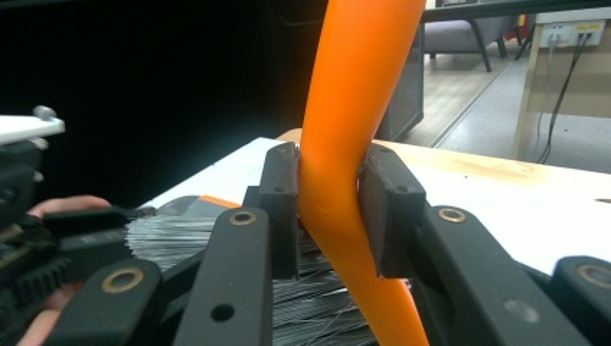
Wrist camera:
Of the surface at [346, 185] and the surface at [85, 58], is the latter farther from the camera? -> Yes.
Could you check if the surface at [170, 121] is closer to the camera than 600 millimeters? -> No.
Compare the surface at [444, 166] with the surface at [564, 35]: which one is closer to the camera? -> surface at [444, 166]
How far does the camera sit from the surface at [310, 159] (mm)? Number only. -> 92
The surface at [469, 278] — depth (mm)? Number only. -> 53
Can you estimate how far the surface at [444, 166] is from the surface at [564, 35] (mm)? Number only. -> 1122
